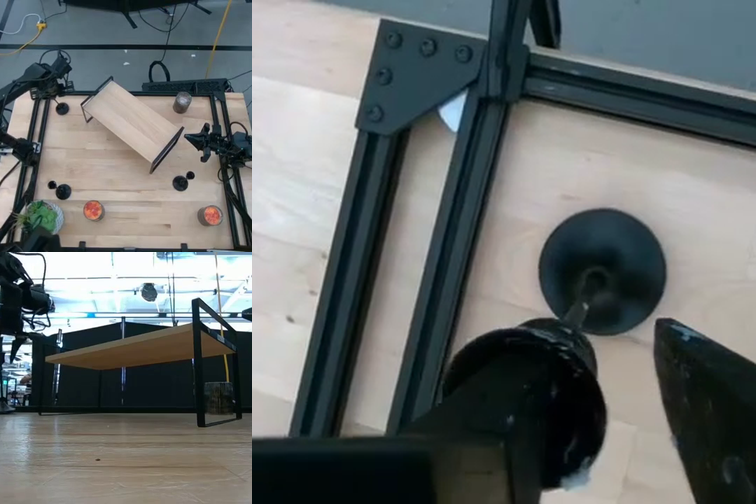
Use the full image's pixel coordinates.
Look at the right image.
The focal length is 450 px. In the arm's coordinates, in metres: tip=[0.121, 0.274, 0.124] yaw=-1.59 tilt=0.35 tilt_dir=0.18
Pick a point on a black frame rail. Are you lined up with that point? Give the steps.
Black frame rail: at (448, 238)
Going straight down, the gripper lands at: (596, 293)
Error right in the picture ≈ -0.079 m
Error up in the picture ≈ 0.028 m
Picture right, in the arm's axes = (cos(yaw), sin(yaw)) = (cos(-1.59), sin(-1.59)) = (-0.019, -1.000)
Picture up, in the arm's axes = (-sin(yaw), cos(yaw)) = (1.000, -0.019)
Move = error right · picture right + error up · picture up = -0.079 · (-0.019, -1.000) + 0.028 · (1.000, -0.019) = (0.030, 0.078) m
New position = tip + move = (0.121, 0.274) + (0.030, 0.078) = (0.151, 0.352) m
Distance to move = √(0.030² + 0.078²) = 0.084 m
Lined up (within 0.02 m)? 0.084 ≥ 0.02, so no
